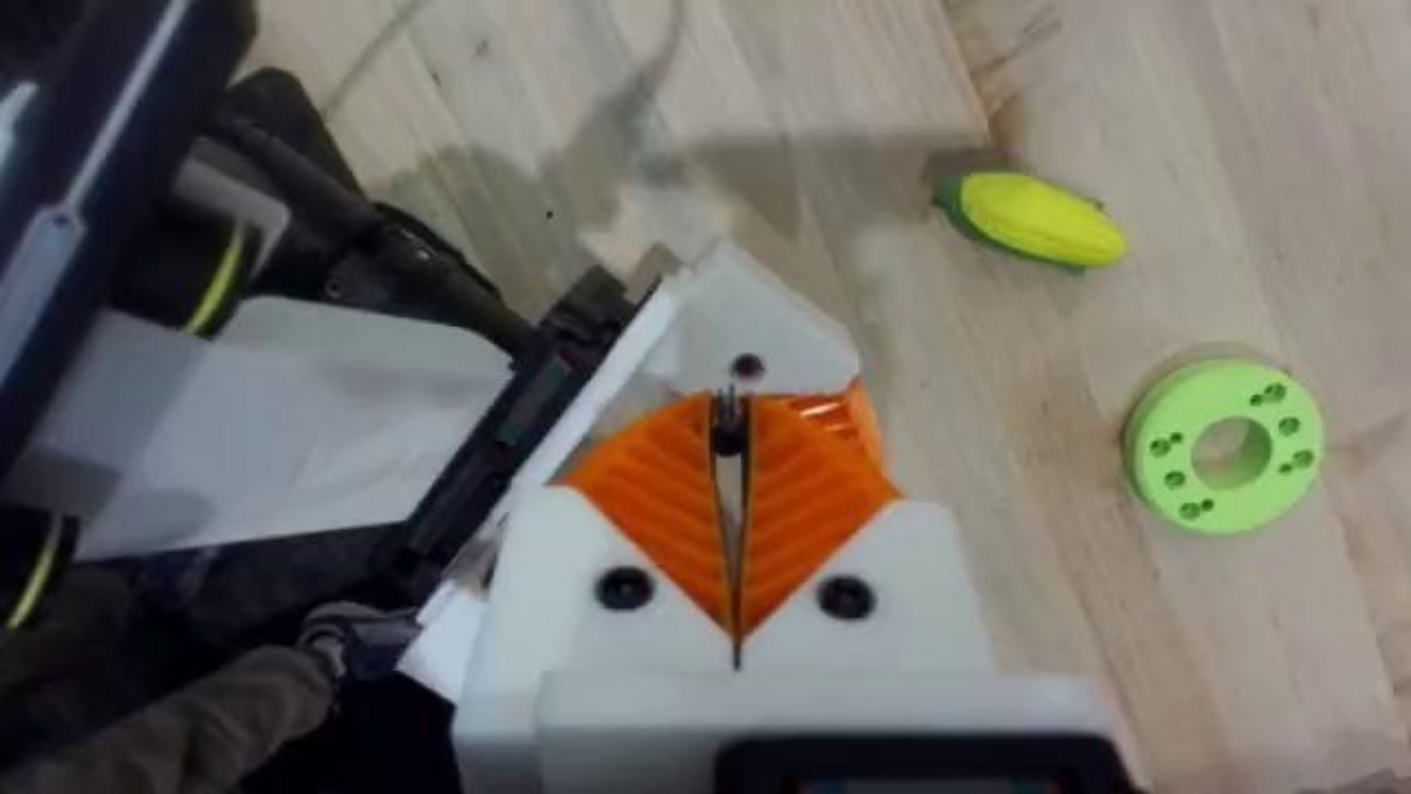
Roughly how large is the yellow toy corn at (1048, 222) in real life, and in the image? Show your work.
True size ≈ 9.2 cm
Opposite edges: (935, 185), (1125, 248)
Size in the image = √((1125 - 935)² + (248 - 185)²) = 200 px
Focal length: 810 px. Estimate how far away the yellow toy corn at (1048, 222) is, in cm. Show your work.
Distance = focal length × true size / size in the image = 810 × 9.2 / 200 = 37.3 cm
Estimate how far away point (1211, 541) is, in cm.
42.7
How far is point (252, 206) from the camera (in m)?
0.130
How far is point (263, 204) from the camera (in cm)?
13.3
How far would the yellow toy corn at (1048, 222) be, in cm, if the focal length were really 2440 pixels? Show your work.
Distance = focal length × true size / size in the image = 2440 × 9.2 / 200 = 112.2 cm
